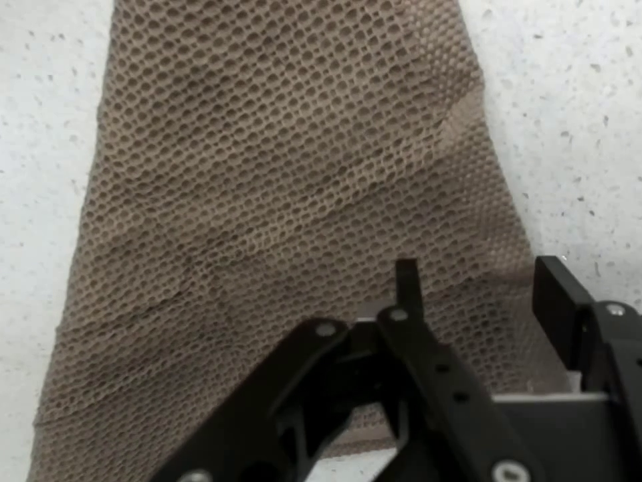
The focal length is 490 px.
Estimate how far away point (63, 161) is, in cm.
23.3
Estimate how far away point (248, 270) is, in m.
0.22
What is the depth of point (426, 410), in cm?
8.7
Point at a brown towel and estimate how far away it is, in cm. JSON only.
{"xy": [296, 165], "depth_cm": 19.6}
